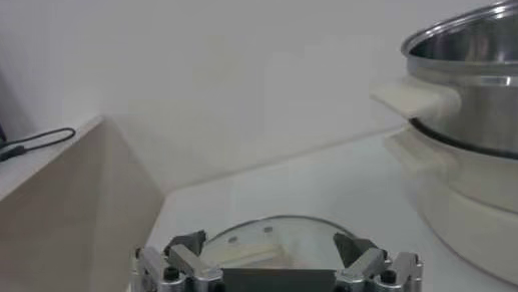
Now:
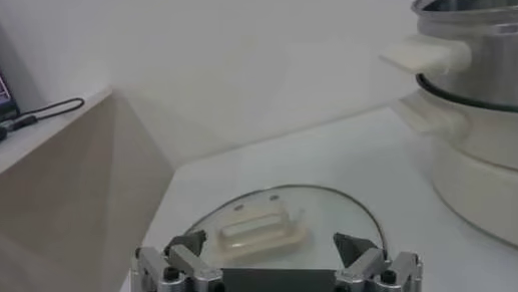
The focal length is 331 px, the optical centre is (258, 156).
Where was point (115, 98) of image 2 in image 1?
[106, 126]
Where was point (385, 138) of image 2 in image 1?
[375, 168]
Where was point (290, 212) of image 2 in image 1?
[284, 245]
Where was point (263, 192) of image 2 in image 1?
[256, 222]
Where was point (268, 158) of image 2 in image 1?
[259, 186]
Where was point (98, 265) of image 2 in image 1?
out of view
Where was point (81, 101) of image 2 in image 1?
[72, 132]
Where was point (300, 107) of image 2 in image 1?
[290, 135]
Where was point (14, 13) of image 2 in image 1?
[4, 42]
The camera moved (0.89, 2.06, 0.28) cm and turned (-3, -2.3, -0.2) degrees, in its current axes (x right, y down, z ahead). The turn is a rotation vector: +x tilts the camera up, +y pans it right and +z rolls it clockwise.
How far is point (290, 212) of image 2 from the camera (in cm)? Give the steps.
Same point in image 1: (284, 245)
Lens distortion: small
Corrected for the turn = (284, 245) rotated by (3, 2.3, 0.2) degrees = (297, 227)
Disparity in y = 227 - 212 = 15 px
Pixels from centre = 227 - 156 = 71 px
Depth = (focal length * move down - pixels from centre * move ahead) / disparity = (331 * 2.06 - 71 * 0.28) / 15 = (681.86 - 19.88) / 15 = 661.98 / 15 = 44.1 cm
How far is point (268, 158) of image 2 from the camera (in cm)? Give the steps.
Same point in image 1: (259, 186)
Lens distortion: small
Corrected for the turn = (259, 186) rotated by (3, 2.3, 0.2) degrees = (272, 169)
Disparity in y = 169 - 158 = 11 px
Pixels from centre = 169 - 156 = 13 px
Depth = (focal length * move down - pixels from centre * move ahead) / disparity = (331 * 2.06 - 13 * 0.28) / 11 = (681.86 - 3.64) / 11 = 678.22 / 11 = 61.7 cm
